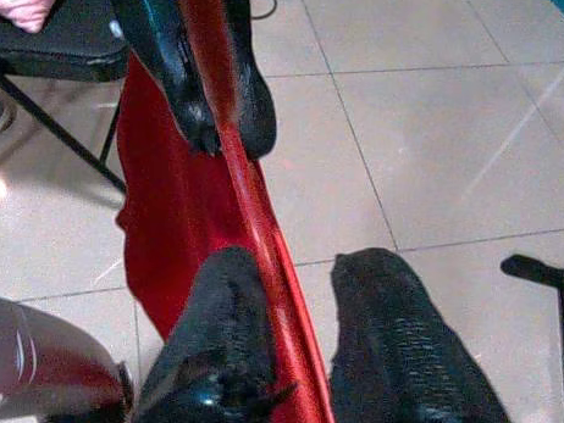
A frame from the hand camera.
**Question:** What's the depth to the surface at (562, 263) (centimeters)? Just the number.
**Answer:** 103.2

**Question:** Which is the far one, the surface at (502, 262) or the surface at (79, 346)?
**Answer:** surface at (502, 262)

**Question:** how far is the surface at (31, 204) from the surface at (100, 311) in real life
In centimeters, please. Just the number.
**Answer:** 28.3

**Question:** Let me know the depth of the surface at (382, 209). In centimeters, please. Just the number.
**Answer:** 105.1

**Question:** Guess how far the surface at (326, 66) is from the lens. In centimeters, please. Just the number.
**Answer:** 126.6

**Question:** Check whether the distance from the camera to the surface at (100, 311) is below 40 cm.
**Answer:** no

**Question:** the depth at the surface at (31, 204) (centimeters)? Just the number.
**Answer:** 98.1

